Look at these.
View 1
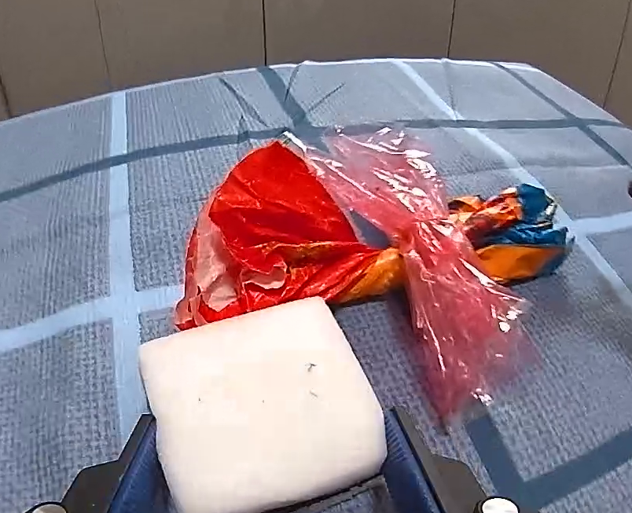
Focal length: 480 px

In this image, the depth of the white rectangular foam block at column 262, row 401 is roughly 11 cm.
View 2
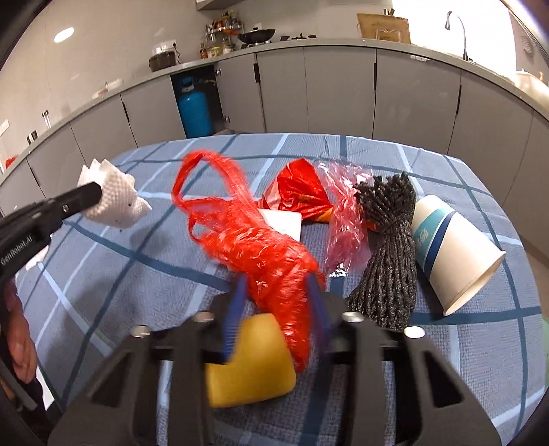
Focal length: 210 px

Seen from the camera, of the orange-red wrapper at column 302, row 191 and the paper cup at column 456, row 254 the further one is the orange-red wrapper.
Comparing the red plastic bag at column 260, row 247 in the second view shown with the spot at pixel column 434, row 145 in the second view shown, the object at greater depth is the spot at pixel column 434, row 145 in the second view shown.
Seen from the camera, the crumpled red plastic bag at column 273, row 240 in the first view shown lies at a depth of 16 cm.
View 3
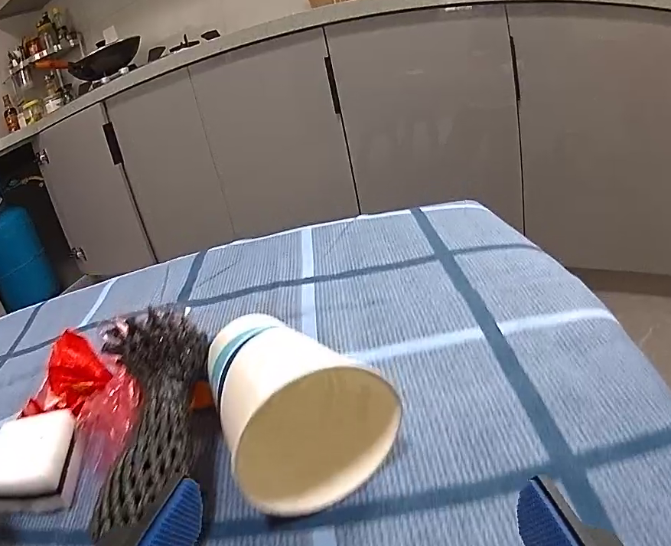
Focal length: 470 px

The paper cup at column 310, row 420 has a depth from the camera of 17 cm.
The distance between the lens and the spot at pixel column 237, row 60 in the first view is 109 cm.
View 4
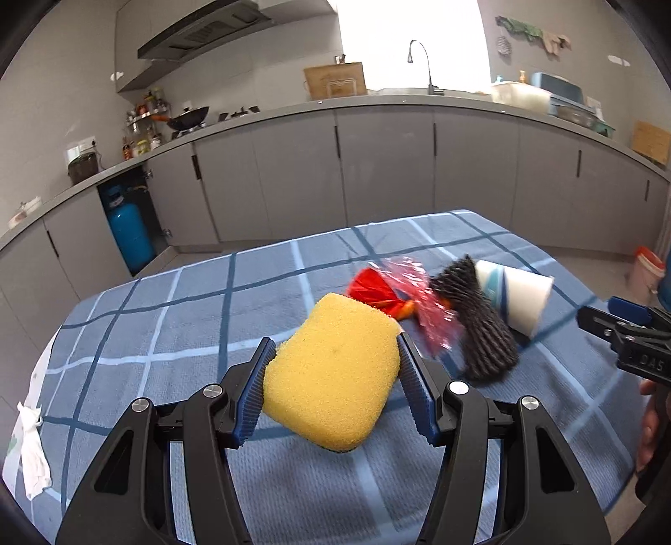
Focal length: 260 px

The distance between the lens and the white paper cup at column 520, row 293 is 20 cm.
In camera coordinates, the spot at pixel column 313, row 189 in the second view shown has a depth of 20 cm.
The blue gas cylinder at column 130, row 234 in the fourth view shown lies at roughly 128 cm from the camera.
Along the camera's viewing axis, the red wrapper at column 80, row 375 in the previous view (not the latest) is 26 cm out.
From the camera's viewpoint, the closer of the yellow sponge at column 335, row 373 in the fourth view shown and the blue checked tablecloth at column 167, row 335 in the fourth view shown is the yellow sponge.
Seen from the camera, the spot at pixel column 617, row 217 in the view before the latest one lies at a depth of 98 cm.
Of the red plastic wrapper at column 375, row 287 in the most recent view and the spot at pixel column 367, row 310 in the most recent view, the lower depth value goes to the spot at pixel column 367, row 310 in the most recent view.
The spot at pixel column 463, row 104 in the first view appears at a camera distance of 31 cm.
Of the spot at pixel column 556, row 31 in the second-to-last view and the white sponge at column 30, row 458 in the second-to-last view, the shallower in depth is the white sponge at column 30, row 458 in the second-to-last view.
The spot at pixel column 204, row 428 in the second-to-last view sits 24 cm from the camera.
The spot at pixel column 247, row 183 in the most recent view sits 124 cm from the camera.
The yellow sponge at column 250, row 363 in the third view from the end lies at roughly 9 cm from the camera.
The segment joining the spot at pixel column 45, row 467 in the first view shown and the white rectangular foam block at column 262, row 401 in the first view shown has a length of 7 cm.
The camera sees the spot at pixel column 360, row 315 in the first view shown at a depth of 17 cm.
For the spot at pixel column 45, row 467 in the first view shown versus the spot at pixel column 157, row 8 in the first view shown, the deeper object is the spot at pixel column 157, row 8 in the first view shown.
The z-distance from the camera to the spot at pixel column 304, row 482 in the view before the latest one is 18 cm.
